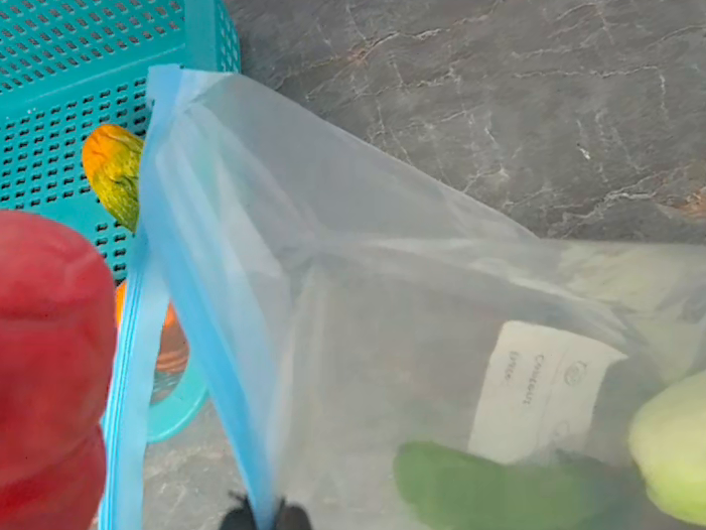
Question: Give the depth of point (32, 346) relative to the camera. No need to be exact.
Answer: Maybe 3in.

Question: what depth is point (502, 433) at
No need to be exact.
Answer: Its depth is about 13in.

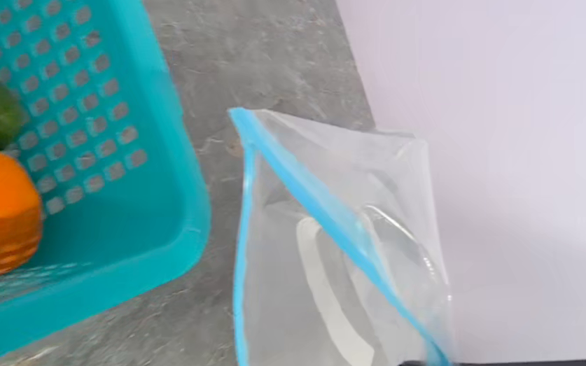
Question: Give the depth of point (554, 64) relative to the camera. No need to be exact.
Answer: Maybe 24in.

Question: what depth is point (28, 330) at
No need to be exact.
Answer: Its depth is about 5in.

